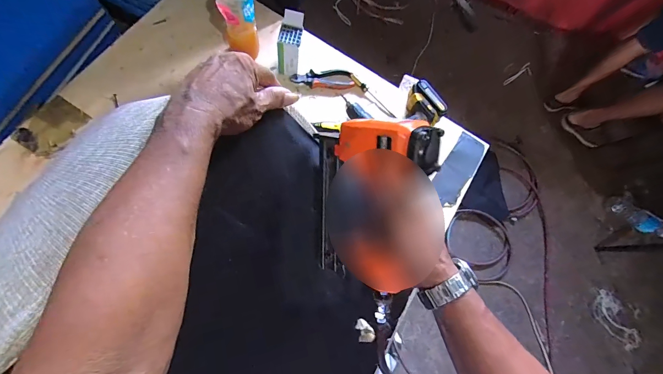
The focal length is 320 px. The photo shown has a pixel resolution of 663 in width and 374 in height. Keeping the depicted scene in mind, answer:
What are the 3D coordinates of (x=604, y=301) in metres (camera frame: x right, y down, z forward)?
(1.038, 0.434, 1.226)

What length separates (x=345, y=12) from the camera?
1.513 meters

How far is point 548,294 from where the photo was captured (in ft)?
4.071

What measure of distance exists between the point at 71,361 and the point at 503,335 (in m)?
0.336

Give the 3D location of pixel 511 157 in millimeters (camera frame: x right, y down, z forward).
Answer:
(797, -131, 1430)

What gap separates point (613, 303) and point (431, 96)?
113.6cm

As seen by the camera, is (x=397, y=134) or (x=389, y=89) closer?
(x=397, y=134)

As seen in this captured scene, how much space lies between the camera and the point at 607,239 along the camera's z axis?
1319 mm

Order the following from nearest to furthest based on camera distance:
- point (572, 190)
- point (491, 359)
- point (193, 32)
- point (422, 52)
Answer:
point (491, 359) < point (193, 32) < point (572, 190) < point (422, 52)

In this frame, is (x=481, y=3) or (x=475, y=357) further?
(x=481, y=3)

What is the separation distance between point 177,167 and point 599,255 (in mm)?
1618

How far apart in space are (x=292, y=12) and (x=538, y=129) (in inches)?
46.87

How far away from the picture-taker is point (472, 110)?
149.1cm

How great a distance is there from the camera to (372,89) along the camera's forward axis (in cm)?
86.7

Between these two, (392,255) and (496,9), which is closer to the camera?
(392,255)

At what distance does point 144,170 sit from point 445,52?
1539mm

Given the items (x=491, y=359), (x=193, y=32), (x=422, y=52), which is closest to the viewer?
(x=491, y=359)

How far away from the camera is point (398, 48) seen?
151.2 cm

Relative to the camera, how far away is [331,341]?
63.0cm

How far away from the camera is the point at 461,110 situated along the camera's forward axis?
4.954 ft

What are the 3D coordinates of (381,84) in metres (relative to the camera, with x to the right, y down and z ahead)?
(0.138, -0.280, 0.883)

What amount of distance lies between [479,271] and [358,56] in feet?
3.454

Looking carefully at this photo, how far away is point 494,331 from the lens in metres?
0.308
